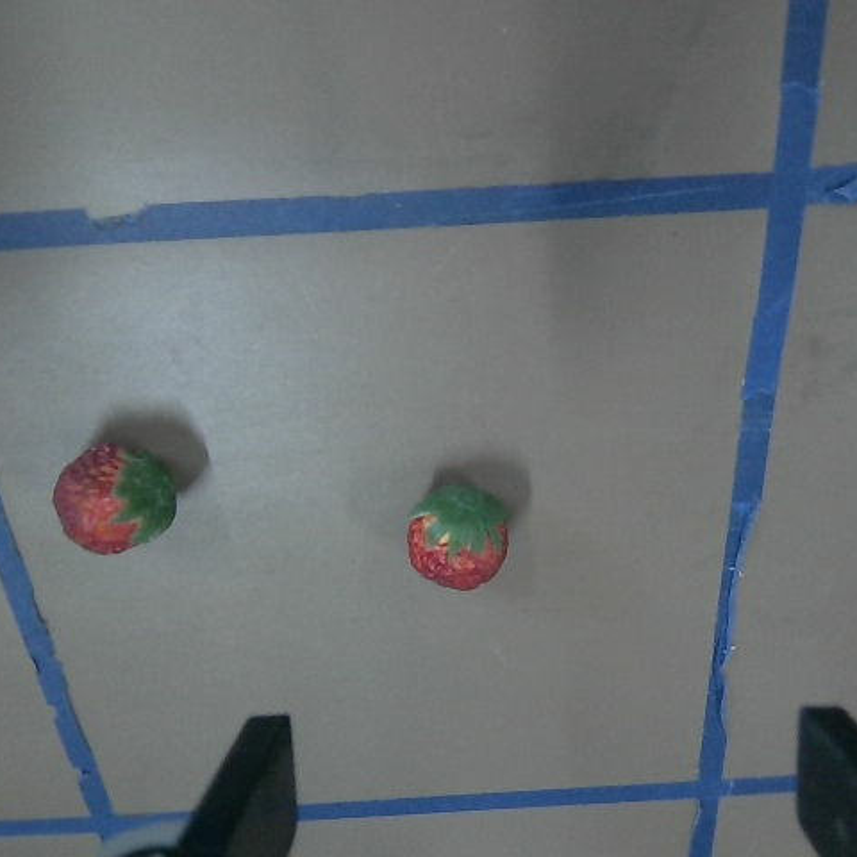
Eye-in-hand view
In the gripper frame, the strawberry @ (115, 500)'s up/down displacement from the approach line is 0.031 metres up.
